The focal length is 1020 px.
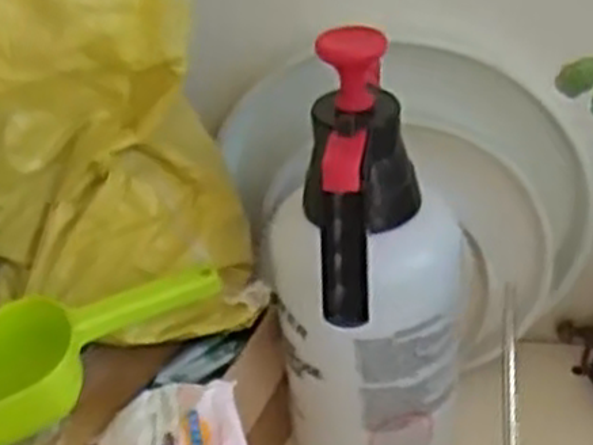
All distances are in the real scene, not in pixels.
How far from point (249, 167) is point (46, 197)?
0.169m

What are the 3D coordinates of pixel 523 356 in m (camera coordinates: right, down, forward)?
(0.188, 0.111, 0.835)

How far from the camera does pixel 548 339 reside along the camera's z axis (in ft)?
2.760

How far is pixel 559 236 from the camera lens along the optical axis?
0.753 metres

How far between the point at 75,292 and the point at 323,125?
0.200m

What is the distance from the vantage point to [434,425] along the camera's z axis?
2.275ft

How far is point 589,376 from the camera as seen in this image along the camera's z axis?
31.09 inches

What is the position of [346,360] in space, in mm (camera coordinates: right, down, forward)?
(32, 88, 646)

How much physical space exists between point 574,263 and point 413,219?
19.1 cm

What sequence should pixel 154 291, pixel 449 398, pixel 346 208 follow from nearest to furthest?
pixel 346 208 < pixel 154 291 < pixel 449 398

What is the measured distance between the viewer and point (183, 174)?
0.688 m

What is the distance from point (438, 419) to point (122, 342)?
222 millimetres

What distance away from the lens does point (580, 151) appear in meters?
0.714

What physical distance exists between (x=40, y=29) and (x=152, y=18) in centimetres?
6.5

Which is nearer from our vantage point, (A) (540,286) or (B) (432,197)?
(B) (432,197)

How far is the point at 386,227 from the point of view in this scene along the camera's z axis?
2.057ft

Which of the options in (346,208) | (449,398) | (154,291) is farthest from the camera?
(449,398)

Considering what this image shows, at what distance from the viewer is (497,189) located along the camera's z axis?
0.754m

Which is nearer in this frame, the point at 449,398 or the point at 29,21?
the point at 29,21

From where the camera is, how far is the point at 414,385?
66.1cm

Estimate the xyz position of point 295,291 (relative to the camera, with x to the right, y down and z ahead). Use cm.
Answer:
(-0.1, 4.4, 65.1)

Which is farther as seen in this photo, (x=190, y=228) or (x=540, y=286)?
(x=540, y=286)

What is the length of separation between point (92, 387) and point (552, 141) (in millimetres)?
361
